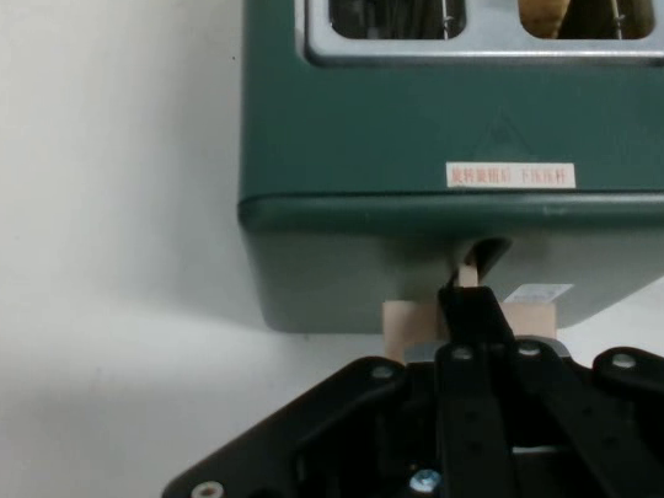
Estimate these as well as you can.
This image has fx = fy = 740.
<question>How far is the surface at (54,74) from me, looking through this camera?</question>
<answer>352 mm</answer>
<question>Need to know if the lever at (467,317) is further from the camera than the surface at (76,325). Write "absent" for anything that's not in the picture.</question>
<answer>no</answer>
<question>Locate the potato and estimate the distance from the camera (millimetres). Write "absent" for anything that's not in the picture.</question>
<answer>absent</answer>
